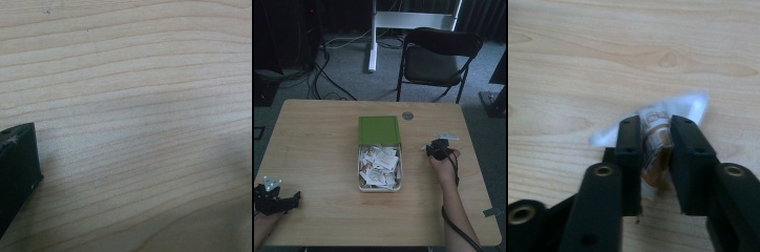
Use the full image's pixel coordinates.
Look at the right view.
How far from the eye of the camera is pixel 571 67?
0.514 feet

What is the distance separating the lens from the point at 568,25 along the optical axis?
179 mm

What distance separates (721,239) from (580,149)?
8.5cm

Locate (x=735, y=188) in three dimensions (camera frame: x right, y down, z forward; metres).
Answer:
(0.027, 0.017, 0.061)

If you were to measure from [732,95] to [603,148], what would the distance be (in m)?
0.09

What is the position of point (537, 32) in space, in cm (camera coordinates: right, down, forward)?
(-7.6, -7.3, 17.6)

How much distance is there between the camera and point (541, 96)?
0.14 meters

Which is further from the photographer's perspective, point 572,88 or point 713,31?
point 713,31

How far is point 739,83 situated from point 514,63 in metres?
0.15

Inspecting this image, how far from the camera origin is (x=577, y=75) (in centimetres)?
15.3

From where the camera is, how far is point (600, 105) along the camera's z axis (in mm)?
140

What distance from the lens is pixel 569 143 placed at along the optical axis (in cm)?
12.8

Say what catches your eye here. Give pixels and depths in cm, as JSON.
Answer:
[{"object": "sachet", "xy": [657, 126], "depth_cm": 9.8}, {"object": "table", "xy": [751, 63], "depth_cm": 15.3}]

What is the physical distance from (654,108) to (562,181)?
6.0 cm

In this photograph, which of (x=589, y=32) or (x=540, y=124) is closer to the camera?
(x=540, y=124)

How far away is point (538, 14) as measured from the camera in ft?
0.61

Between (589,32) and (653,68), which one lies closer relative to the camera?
(653,68)

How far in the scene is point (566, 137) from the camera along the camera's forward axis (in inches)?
5.13
